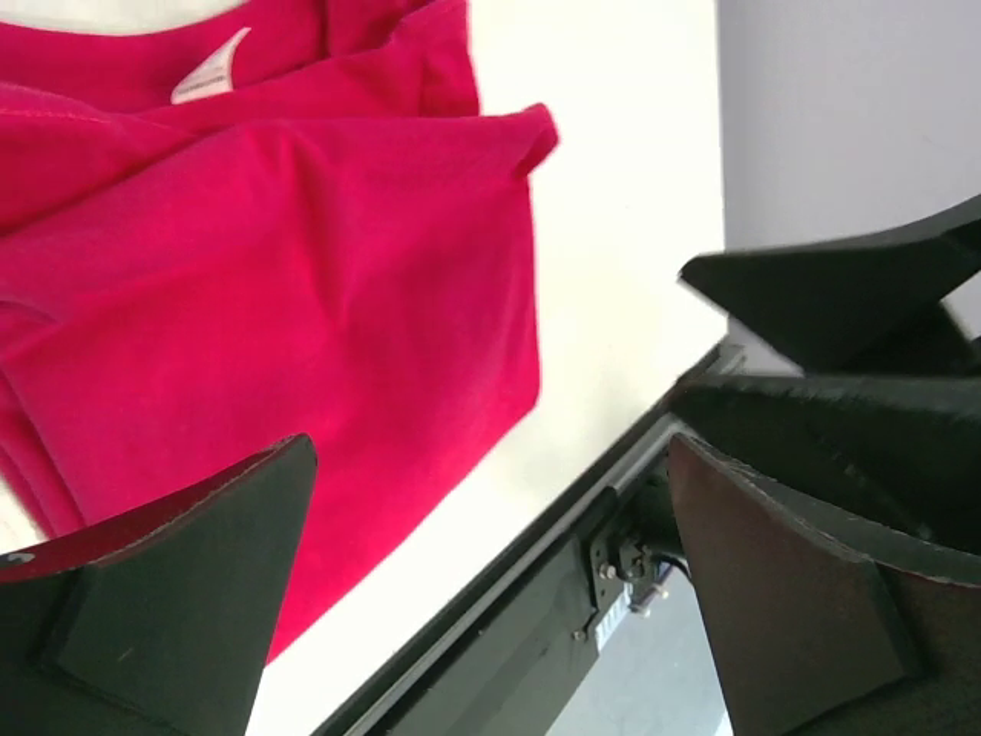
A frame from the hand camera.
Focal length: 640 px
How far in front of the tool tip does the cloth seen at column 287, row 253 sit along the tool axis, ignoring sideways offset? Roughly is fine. about 10 centimetres
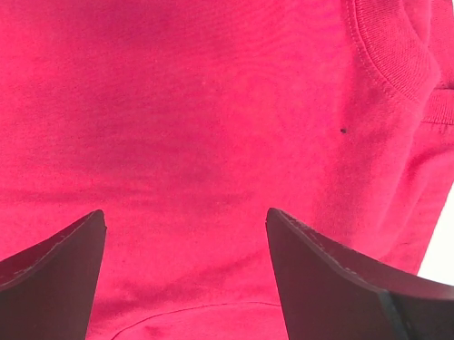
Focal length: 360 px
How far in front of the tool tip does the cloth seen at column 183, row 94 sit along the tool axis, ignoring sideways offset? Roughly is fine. about 8 centimetres
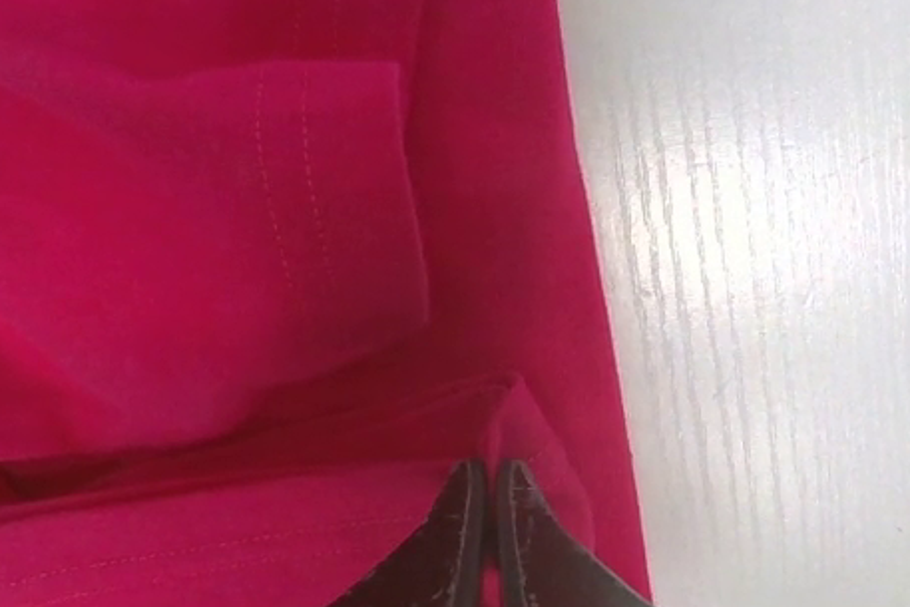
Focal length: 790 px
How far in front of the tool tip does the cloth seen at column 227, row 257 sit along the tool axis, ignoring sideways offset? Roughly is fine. about 3 centimetres
